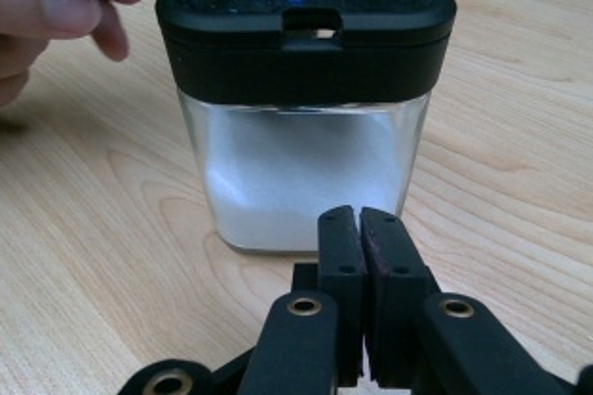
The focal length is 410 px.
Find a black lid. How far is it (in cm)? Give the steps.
Pixel: (265, 52)
Edges: (168, 52), (443, 52)
Size in pixels = 443 - 168 = 275 px
True size: about 6.7 cm
Depth = focal length * true size / size in pixels = 410 * 6.7 / 275 = 10.0 cm
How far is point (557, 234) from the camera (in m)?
0.17
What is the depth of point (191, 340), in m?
0.13
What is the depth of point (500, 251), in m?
0.16
